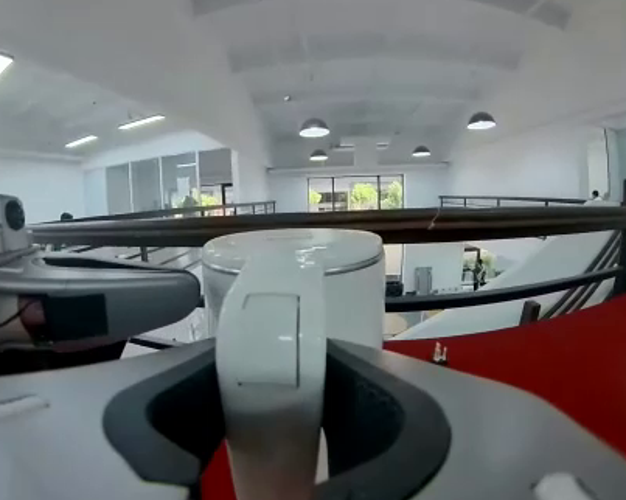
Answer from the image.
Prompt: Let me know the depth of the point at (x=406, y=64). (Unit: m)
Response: 3.476m.

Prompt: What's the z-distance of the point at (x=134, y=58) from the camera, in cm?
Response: Roughly 136.7cm.

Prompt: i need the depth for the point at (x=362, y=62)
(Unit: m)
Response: Roughly 3.462m.

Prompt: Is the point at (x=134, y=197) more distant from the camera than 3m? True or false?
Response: true

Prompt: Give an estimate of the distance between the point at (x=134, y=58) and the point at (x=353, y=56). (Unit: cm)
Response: Straight line: 334.9cm.

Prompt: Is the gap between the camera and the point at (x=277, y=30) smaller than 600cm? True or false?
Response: true

